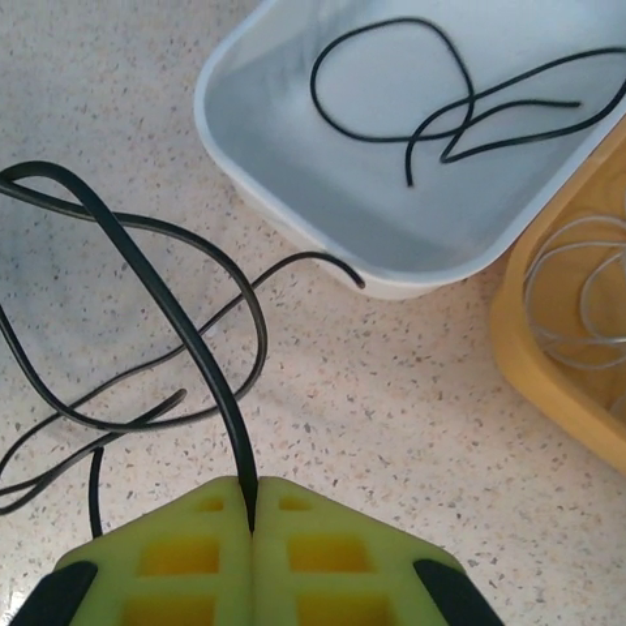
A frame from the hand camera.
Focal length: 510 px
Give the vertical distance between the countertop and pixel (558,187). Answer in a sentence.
Its height is 2.6 inches.
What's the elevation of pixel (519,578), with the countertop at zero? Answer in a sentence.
Its height is 0.0 inches.
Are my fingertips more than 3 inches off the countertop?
Yes
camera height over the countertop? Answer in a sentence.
The camera is at 10.5 inches.
